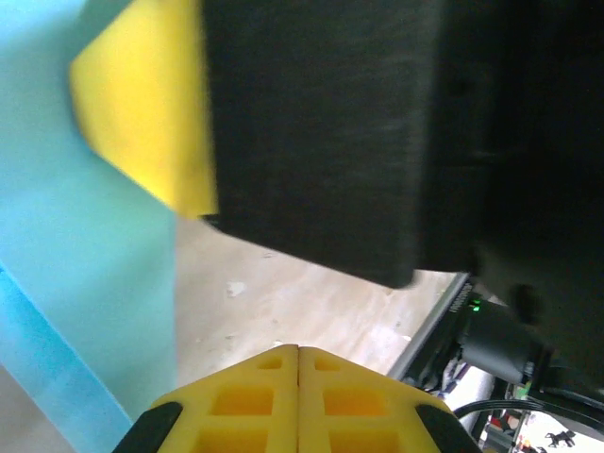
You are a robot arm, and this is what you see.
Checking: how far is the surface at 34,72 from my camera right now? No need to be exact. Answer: Around 7cm.
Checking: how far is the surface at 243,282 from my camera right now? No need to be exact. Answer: Around 12cm.
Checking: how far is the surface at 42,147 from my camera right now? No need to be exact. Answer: Around 7cm.
